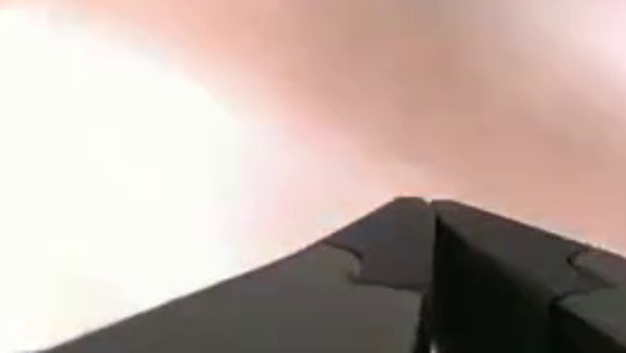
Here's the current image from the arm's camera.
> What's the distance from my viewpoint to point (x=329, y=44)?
About 6.1 inches.
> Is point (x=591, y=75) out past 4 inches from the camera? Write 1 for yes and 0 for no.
1
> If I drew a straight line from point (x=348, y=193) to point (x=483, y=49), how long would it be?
About 1.6 inches.
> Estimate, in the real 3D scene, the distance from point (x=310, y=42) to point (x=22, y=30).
About 2.3 inches.
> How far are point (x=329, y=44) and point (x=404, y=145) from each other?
About 1.0 inches.
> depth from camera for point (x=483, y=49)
About 6.0 inches.
